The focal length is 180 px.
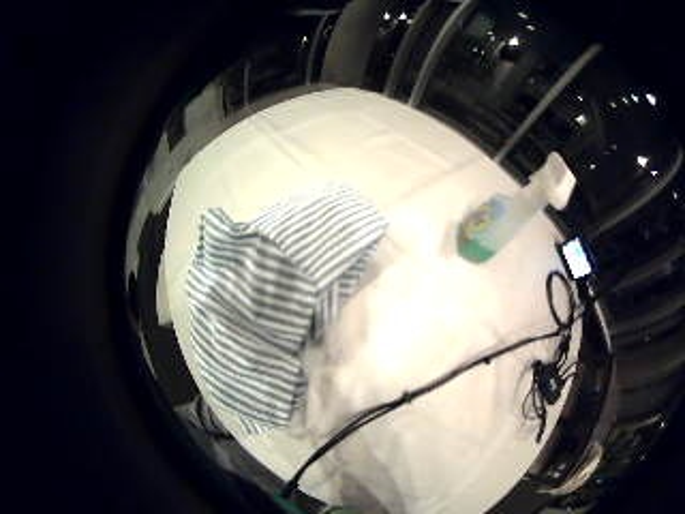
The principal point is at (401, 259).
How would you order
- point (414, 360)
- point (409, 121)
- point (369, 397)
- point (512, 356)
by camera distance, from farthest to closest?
point (409, 121), point (512, 356), point (414, 360), point (369, 397)

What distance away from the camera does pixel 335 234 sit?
193 millimetres

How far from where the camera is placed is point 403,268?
234 mm

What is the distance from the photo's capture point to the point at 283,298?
14.2 cm

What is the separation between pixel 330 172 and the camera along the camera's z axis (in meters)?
0.268

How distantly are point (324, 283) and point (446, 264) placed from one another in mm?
170

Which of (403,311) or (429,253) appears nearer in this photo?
(403,311)

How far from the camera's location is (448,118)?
1.392 metres

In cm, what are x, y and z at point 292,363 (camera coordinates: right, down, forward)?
(-11.1, 10.6, 13.5)

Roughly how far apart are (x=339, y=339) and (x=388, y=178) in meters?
0.265

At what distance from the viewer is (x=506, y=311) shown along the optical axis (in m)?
0.257

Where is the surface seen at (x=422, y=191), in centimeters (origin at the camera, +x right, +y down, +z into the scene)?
(3.8, -12.2, 30.1)

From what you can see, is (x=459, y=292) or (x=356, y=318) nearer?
(x=356, y=318)

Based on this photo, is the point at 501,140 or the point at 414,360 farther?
the point at 501,140

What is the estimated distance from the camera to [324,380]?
6.05 inches

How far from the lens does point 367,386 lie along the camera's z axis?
6.45 inches

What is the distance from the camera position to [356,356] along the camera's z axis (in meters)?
0.176

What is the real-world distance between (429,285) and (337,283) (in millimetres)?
120

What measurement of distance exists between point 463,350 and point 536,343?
194 mm

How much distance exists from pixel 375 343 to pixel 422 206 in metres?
0.221

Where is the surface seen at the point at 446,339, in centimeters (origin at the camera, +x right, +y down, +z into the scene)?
(5.9, 10.6, 21.2)

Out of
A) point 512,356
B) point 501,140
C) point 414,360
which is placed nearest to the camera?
point 414,360

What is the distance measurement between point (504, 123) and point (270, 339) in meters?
1.946
